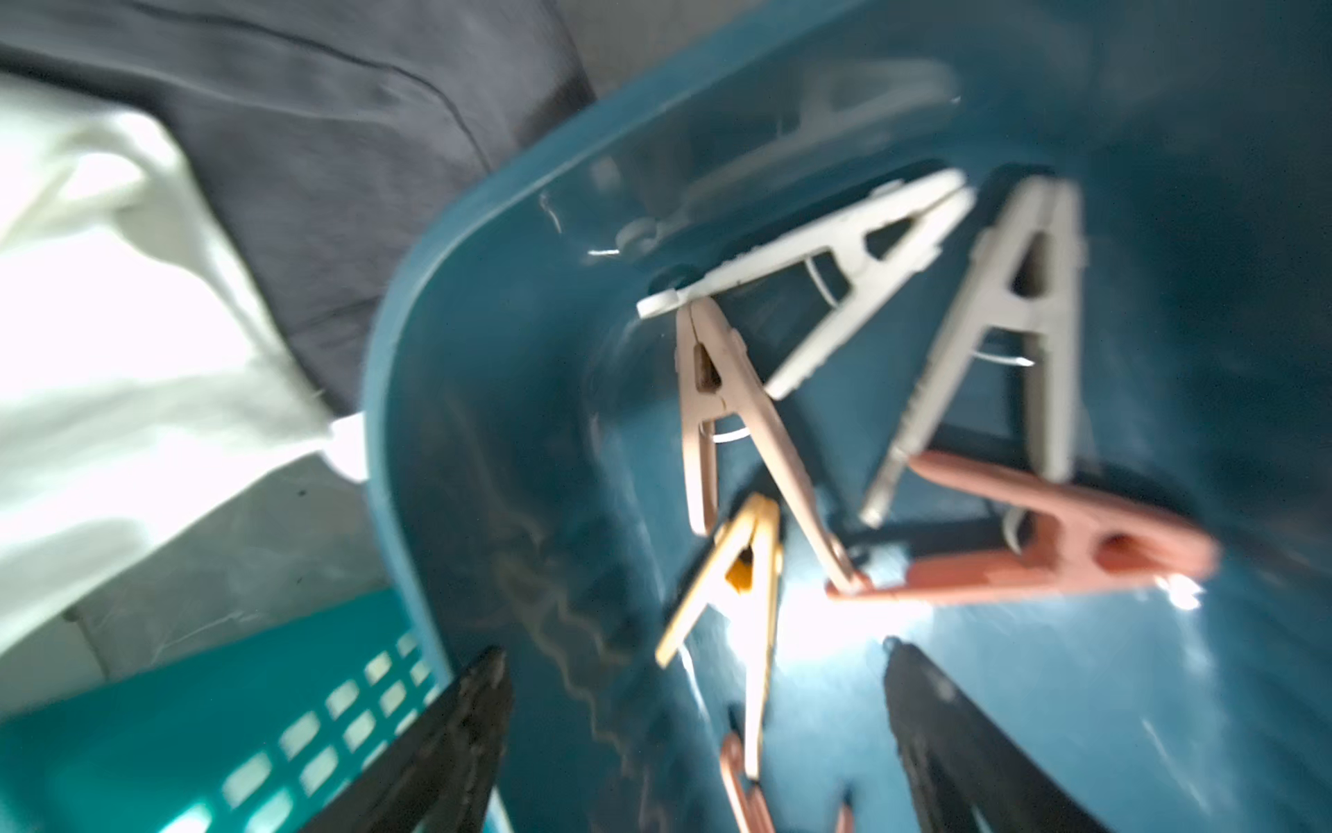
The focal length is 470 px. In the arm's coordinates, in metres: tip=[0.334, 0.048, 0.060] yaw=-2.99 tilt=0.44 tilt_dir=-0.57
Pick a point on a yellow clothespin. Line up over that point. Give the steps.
Yellow clothespin: at (734, 584)
Where the gripper would land: (734, 580)
Gap right in the picture ≈ 0.000 m
Gap up in the picture ≈ 0.000 m
Picture right, in the arm's axes = (cos(yaw), sin(yaw)) = (cos(-2.99), sin(-2.99)) = (-0.989, -0.151)
Picture up, in the arm's axes = (-sin(yaw), cos(yaw)) = (0.151, -0.989)
Move = gap right · picture right + gap up · picture up = 0.000 · (-0.989, -0.151) + 0.000 · (0.151, -0.989) = (0.000, 0.000) m
Target = tip + move = (0.334, 0.048) + (0.000, 0.000) = (0.334, 0.048) m
Length of the move = √(0.000² + 0.000²) = 0.000 m
Already lined up (within 0.02 m)? 0.000 < 0.02, so yes
